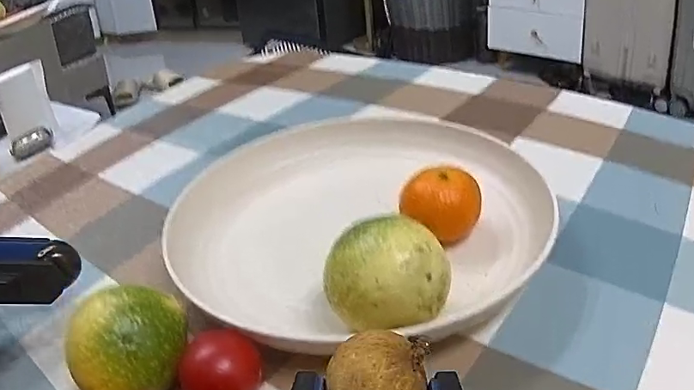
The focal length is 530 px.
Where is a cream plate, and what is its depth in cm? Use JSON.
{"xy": [264, 218], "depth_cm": 29.7}
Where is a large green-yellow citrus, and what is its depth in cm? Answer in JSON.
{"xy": [124, 347], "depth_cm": 17.4}
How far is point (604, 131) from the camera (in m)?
0.37
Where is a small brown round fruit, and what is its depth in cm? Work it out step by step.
Pixel: (378, 383)
Edge pixels: (326, 386), (426, 386)
Apparent span = 426 - 326 = 100 px
Physical span ~ 2.2 cm
Distance from the camera = focal length * physical span / apparent span = 530 * 2.2 / 100 = 11.7 cm
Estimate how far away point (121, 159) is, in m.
0.39
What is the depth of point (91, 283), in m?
0.27
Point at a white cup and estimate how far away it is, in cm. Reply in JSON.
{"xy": [21, 102], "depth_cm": 66.3}
